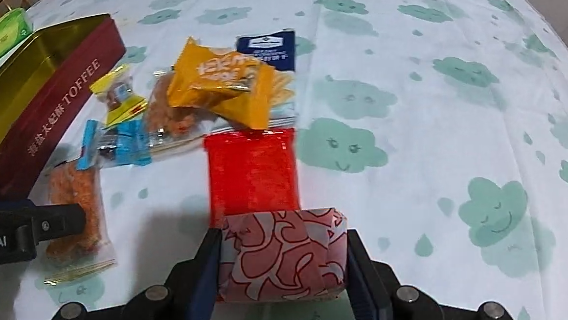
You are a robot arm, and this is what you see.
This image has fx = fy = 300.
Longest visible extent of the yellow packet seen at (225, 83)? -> roughly 6.7 centimetres
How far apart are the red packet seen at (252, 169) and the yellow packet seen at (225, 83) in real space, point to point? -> roughly 5.6 centimetres
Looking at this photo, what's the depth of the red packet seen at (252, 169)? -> roughly 17.8 centimetres
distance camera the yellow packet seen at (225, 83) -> roughly 18.2 centimetres
